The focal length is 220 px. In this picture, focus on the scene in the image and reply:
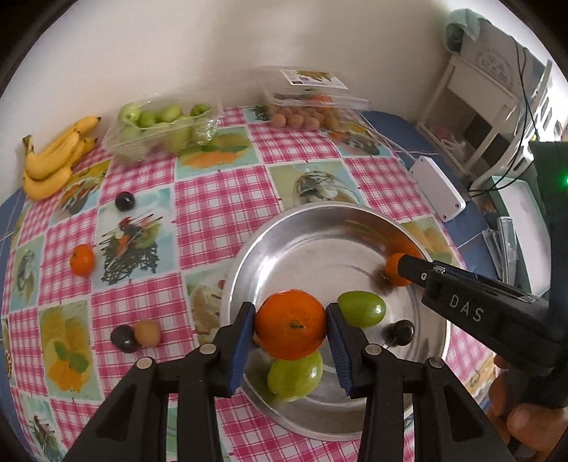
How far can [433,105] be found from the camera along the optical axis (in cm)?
41.6

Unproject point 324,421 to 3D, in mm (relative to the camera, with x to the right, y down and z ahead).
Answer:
(31, 146, 142)

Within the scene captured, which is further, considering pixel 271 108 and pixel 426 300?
pixel 271 108

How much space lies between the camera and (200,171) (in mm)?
262

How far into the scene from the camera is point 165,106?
0.28m

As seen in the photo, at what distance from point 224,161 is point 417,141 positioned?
0.46 meters

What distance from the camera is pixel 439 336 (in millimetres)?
182

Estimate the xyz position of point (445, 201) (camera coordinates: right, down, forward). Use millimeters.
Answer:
(261, -80, 285)

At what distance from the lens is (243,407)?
0.15 metres

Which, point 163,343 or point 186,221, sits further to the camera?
point 186,221

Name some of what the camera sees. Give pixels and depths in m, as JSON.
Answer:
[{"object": "steel bowl", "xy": [284, 416], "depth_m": 0.131}, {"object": "mandarin", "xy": [290, 323], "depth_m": 0.101}]

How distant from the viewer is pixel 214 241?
0.22 meters

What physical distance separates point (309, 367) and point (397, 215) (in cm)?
23.8

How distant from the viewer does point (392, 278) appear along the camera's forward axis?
8.50 inches

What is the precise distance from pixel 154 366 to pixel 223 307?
4.06 inches

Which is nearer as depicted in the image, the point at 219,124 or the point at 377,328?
the point at 377,328

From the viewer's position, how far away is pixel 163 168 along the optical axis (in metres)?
0.26

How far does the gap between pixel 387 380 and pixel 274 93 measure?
34.9cm
